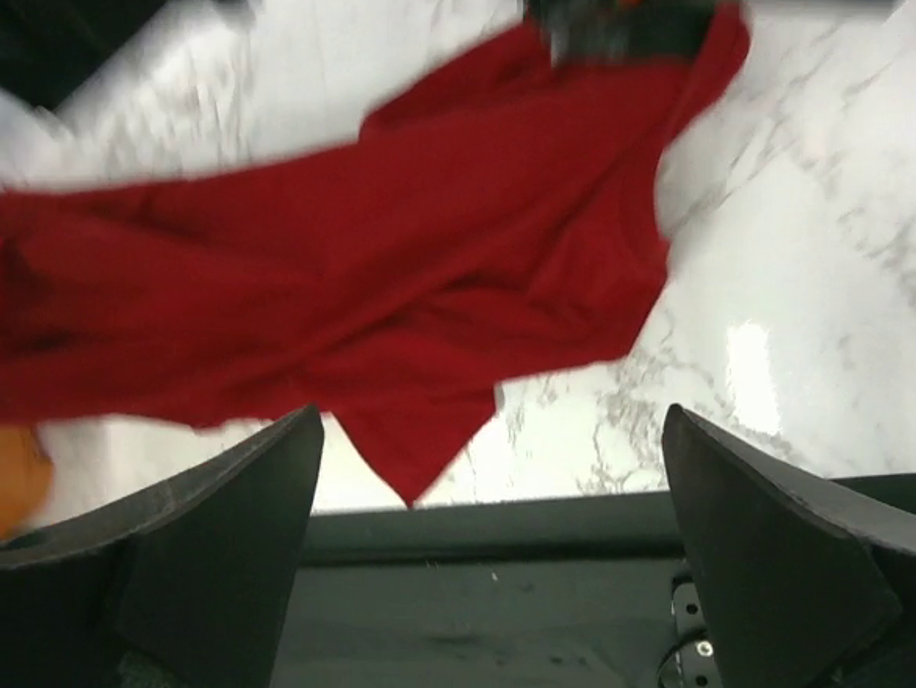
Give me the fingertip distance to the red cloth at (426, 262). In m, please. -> around 0.234 m
